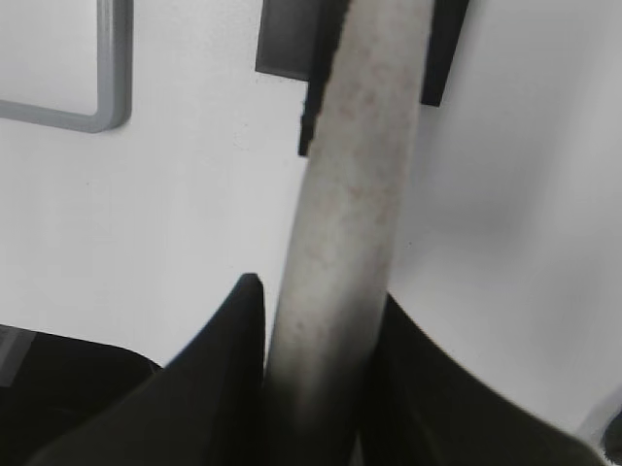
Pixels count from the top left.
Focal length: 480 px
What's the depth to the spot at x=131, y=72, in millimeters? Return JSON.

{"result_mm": 206}

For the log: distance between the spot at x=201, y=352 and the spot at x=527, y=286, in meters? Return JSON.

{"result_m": 0.195}

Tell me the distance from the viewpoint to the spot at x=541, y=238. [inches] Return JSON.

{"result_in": 8.8}

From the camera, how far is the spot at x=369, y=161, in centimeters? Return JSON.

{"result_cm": 7.2}

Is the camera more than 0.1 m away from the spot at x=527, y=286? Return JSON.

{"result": true}

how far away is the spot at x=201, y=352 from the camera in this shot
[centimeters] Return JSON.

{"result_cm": 8.3}

